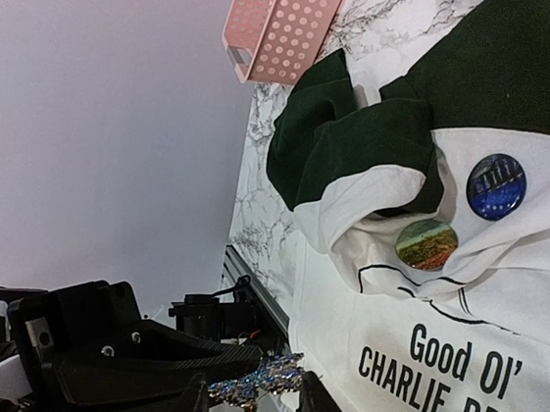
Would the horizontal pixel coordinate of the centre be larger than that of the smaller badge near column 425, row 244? no
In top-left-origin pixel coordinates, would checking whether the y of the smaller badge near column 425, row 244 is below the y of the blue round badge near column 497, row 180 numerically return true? no
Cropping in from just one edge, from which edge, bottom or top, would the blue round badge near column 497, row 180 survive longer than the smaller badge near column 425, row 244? bottom
